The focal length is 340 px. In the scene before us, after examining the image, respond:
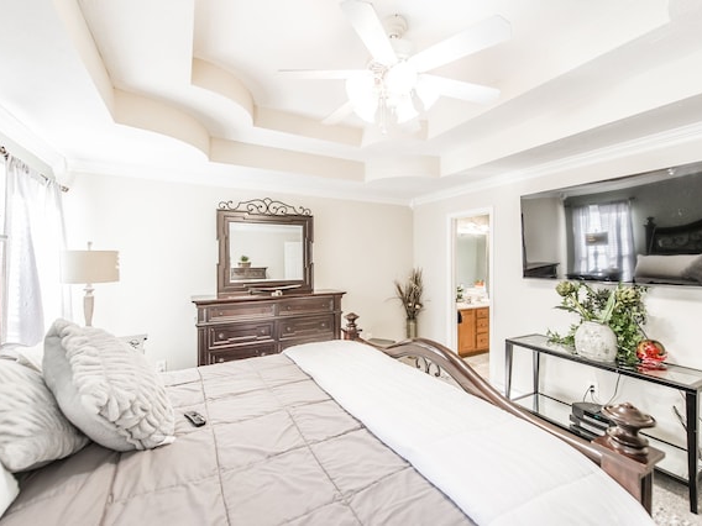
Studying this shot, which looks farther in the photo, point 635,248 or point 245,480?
point 635,248

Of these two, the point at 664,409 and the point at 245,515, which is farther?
the point at 664,409

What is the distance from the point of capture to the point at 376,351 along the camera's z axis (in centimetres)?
222

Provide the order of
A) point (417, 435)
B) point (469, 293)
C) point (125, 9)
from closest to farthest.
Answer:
point (417, 435) → point (125, 9) → point (469, 293)

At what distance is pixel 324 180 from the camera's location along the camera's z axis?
12.0ft

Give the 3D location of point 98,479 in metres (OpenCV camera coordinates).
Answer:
(-0.73, 0.63, 1.00)

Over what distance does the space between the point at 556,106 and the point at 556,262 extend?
128cm

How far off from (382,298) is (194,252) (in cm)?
234

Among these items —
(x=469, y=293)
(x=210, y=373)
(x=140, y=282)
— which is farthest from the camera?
(x=469, y=293)

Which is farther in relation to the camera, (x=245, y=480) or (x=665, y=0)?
(x=665, y=0)

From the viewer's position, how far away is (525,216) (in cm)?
311

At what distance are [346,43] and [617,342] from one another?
104 inches

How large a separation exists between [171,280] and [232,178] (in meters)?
1.20

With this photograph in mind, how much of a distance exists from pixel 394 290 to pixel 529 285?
6.00 ft

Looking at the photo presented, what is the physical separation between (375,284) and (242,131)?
248cm

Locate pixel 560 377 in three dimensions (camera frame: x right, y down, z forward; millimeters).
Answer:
(1891, 1030, 2986)

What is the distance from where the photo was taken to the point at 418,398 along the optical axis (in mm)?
1463

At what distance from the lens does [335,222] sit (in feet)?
13.9

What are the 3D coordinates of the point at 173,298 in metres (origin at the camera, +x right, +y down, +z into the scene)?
(-1.77, 0.35, 3.44)

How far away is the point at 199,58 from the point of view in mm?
2109

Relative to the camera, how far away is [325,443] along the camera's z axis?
120 centimetres

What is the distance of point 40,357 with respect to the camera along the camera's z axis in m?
1.37

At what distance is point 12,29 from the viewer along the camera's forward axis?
1341 millimetres
